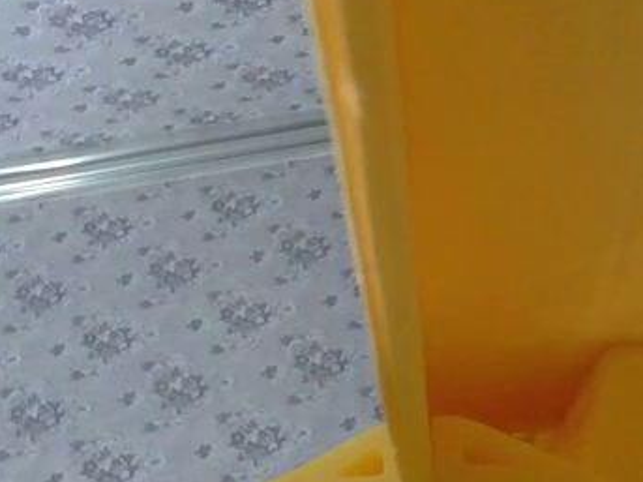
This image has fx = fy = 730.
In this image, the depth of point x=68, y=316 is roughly 736 mm.
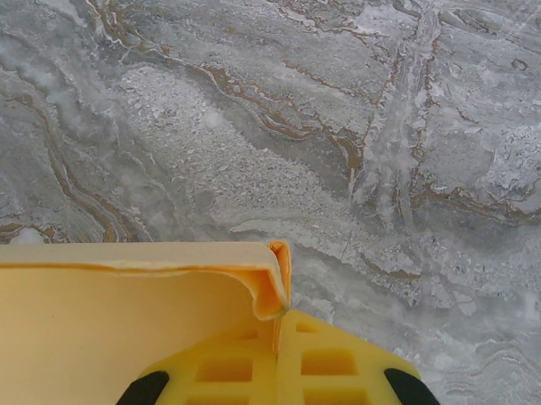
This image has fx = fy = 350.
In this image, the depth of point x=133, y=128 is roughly 215 mm.
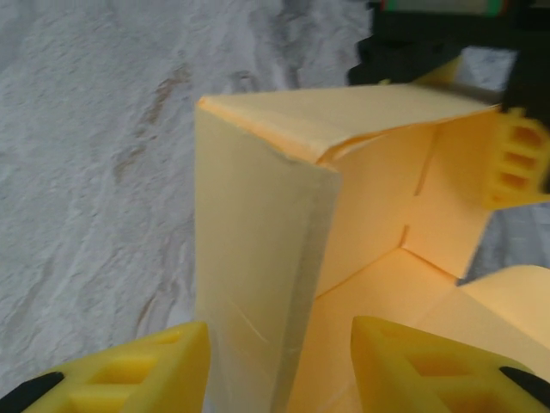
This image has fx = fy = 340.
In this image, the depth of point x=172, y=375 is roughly 65 mm.
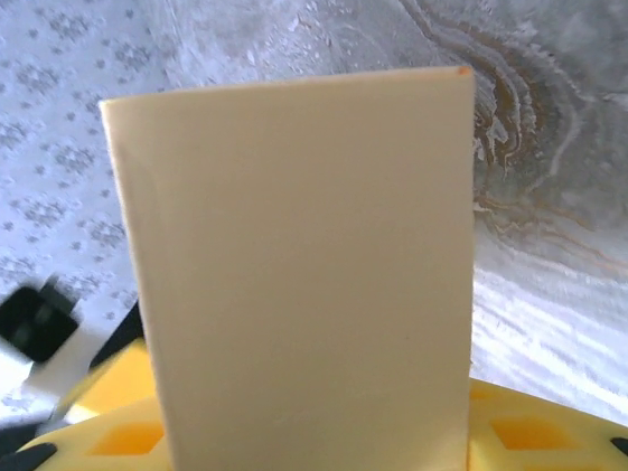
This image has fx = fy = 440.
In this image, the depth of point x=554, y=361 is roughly 156 mm.
